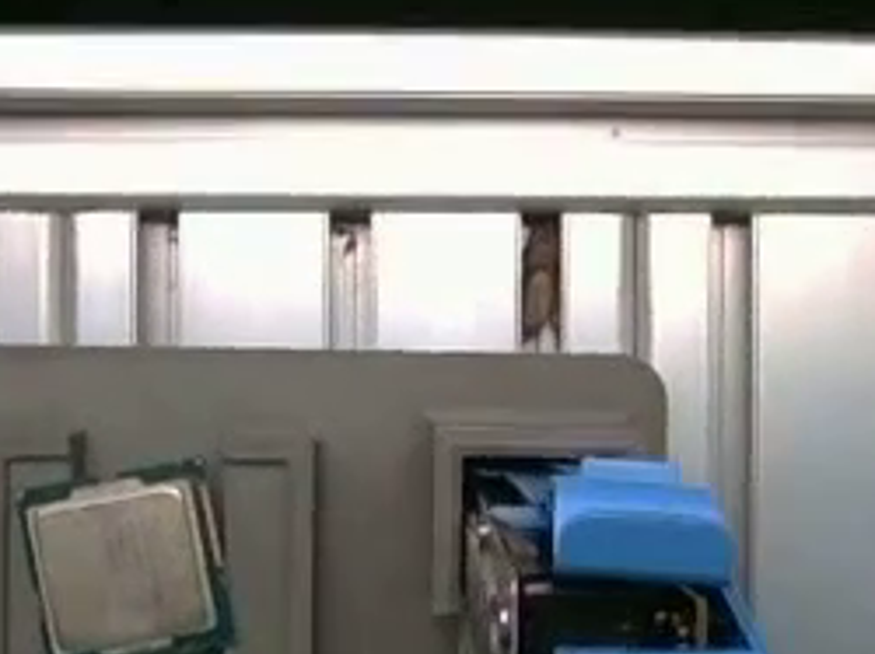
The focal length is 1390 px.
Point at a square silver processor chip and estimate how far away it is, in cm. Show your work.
Pixel: (120, 547)
Opposite edges: (112, 480), (135, 653)
Apparent size = √((135 - 112)² + (653 - 480)²) = 175 px
Actual size ≈ 3.4 cm
Distance from the camera = focal length · actual size / apparent size = 1390 · 3.4 / 175 = 27.0 cm
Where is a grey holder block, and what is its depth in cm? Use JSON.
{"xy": [271, 477], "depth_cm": 27.3}
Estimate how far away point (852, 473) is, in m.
0.29
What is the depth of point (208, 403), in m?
0.28
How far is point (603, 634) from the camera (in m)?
0.13
